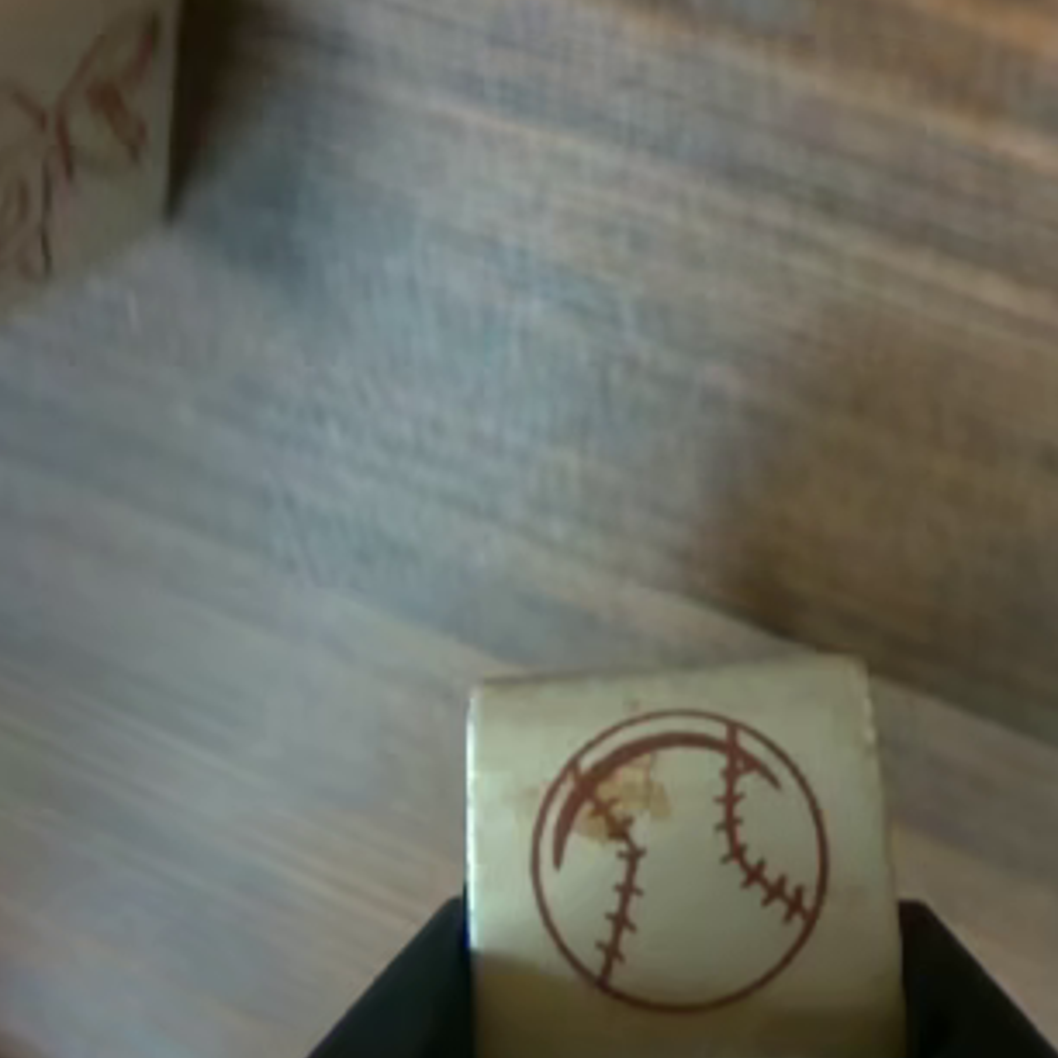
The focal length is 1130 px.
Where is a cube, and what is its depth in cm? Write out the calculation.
Location: (679, 828)
Edges: (469, 885), (887, 858)
Apparent span = √((887 − 469)² + (885 − 858)²) = 419 px
Real span ≈ 3.1 cm
Distance = focal length × real span / apparent span = 1130 × 3.1 / 419 = 8.4 cm
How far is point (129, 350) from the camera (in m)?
0.121
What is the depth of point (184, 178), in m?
0.104
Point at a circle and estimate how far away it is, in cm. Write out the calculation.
Location: (672, 734)
Edges: (681, 710), (681, 1011)
Apparent span = 1011 − 710 = 301 px
Real span ≈ 2.1 cm
Distance = focal length × real span / apparent span = 1130 × 2.1 / 301 = 7.9 cm
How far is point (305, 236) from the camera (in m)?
0.103
